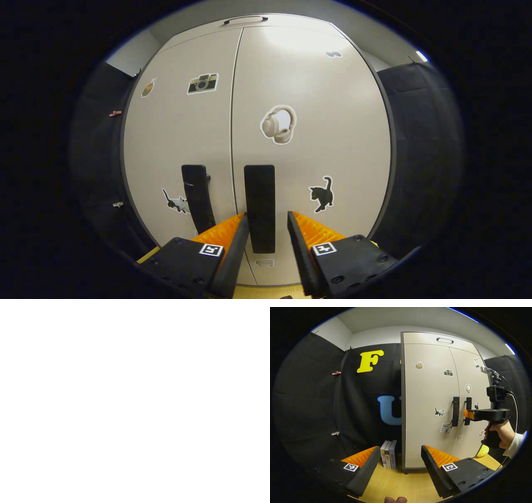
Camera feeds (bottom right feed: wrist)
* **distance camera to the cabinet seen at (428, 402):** 37 cm
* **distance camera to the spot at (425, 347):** 36 cm
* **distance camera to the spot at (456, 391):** 35 cm
